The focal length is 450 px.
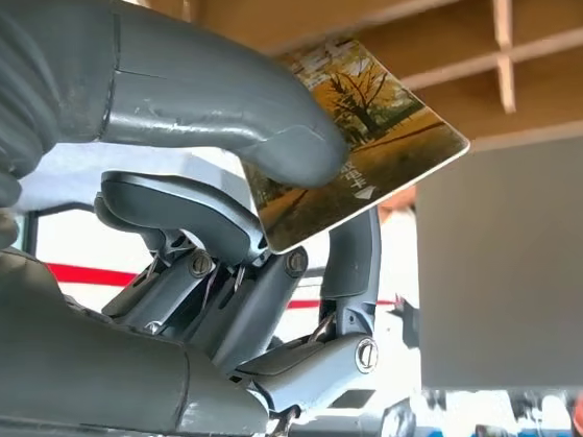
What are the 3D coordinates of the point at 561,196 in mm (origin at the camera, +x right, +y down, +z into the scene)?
(169, -14, 266)

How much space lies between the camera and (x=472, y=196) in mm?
293

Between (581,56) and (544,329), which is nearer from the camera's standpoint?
(581,56)

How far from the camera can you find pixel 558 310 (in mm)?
242

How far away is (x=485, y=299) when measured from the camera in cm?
26.3

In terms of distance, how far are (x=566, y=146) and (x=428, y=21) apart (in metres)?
0.181

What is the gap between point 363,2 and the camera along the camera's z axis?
0.137 m

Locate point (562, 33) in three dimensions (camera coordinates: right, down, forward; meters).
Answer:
(0.083, -0.057, 0.129)

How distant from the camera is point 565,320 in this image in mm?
238

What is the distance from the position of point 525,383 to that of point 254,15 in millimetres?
228

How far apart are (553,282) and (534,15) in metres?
0.171

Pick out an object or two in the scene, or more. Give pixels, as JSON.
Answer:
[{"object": "card", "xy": [382, 134]}]

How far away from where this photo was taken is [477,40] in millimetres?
141

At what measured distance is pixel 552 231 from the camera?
26.0 cm

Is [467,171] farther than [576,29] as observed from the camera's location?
Yes

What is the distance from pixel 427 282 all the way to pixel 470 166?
3.46 inches

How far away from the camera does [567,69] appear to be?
0.151 meters
